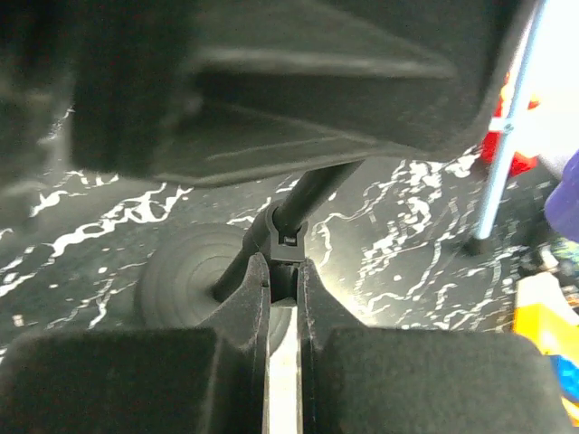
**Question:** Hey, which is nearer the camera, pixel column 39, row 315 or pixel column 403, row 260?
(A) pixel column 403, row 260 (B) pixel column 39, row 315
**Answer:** (B) pixel column 39, row 315

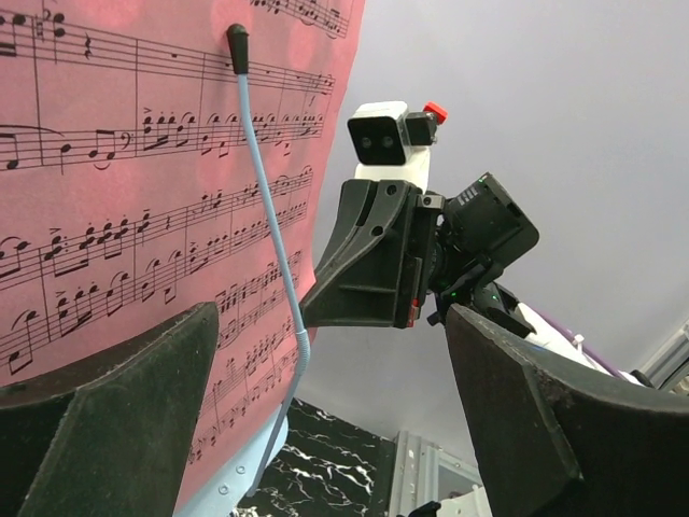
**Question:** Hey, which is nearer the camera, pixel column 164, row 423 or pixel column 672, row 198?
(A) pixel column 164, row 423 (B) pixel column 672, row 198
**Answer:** (A) pixel column 164, row 423

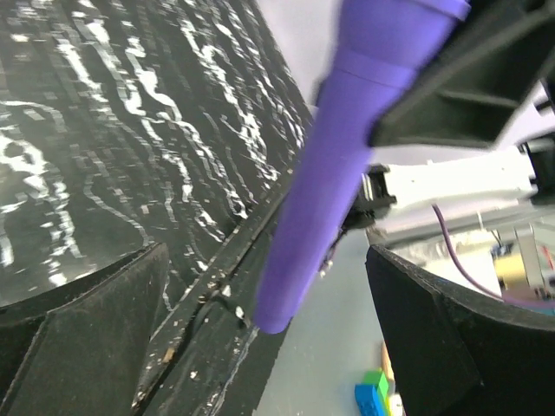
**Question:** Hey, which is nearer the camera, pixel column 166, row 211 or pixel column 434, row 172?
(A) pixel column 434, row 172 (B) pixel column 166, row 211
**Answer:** (B) pixel column 166, row 211

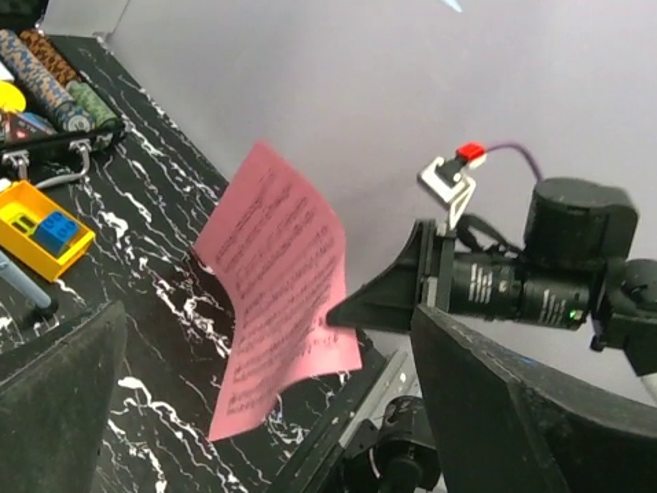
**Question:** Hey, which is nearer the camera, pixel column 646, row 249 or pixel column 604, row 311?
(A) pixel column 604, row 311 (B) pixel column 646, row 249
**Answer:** (A) pixel column 604, row 311

